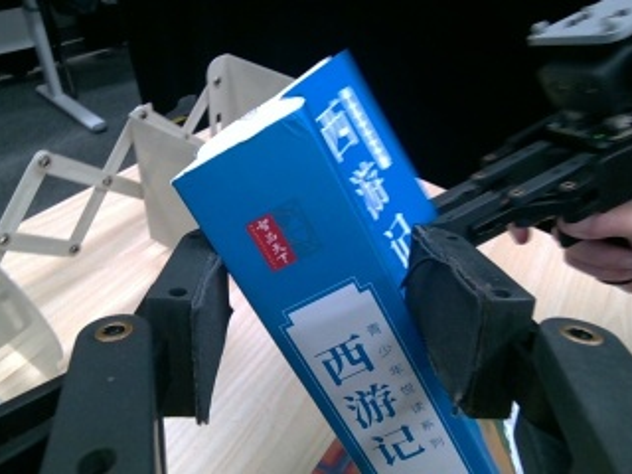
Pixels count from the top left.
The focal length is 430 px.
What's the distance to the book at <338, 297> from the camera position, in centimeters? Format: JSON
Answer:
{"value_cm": 9.6}
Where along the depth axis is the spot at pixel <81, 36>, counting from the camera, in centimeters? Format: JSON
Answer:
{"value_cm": 218.7}
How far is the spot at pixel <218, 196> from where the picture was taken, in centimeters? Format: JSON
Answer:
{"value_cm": 8.8}
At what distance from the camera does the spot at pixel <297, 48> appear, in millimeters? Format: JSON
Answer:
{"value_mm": 1272}
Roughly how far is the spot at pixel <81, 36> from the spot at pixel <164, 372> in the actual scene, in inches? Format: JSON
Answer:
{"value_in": 105.7}
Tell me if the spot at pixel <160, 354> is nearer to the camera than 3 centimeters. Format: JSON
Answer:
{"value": false}
